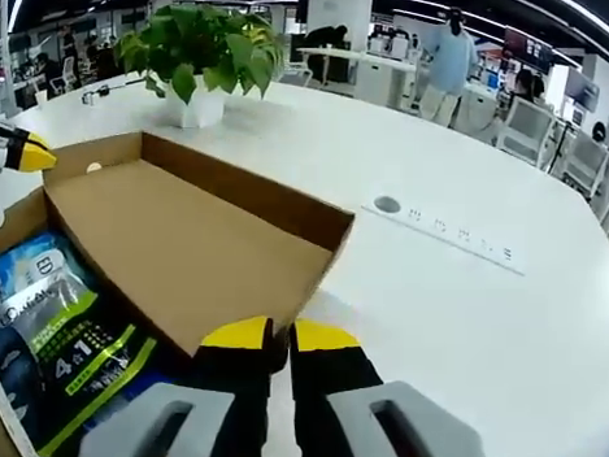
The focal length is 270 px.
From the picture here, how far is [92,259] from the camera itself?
155 mm

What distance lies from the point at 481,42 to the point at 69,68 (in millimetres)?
8381

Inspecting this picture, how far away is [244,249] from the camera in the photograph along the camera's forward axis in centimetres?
20.1

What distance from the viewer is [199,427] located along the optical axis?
0.048 meters

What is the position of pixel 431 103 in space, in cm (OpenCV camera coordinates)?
(124.7, -115.0, 221.7)

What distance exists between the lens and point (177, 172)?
0.905 feet

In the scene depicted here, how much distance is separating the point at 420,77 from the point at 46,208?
2.945m

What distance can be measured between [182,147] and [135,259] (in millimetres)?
150

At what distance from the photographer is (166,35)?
350 millimetres

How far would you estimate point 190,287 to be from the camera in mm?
159

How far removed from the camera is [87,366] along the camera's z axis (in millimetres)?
111

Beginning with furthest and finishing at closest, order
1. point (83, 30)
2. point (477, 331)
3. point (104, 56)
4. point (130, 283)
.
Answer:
point (83, 30)
point (104, 56)
point (477, 331)
point (130, 283)

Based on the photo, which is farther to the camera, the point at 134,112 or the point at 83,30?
the point at 83,30

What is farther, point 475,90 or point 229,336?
point 475,90

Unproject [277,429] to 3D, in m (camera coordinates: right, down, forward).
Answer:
(-0.016, 0.150, 0.163)

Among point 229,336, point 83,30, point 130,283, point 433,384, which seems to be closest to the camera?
point 229,336

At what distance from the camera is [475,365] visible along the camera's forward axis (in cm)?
20.7

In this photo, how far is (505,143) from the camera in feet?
5.806

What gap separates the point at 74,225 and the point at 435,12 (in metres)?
7.080

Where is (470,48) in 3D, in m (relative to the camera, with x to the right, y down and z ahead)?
(1.529, -1.507, 1.694)

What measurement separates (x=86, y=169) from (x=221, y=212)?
0.189 meters

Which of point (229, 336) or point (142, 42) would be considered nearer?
point (229, 336)

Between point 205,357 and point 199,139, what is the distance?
0.516m
